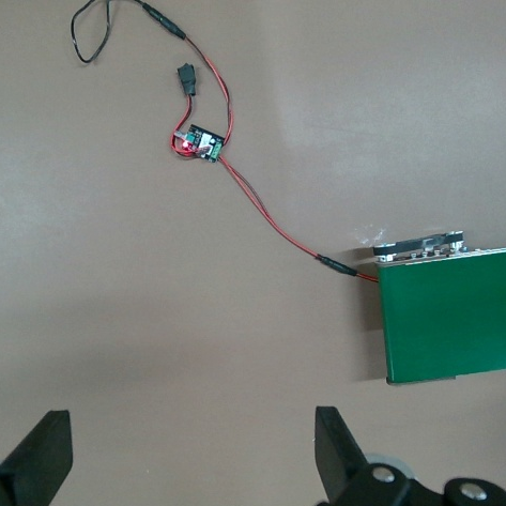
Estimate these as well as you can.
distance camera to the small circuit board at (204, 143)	54.5 centimeters
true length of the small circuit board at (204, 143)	4.9 centimeters
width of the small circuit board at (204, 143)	3.3 centimeters
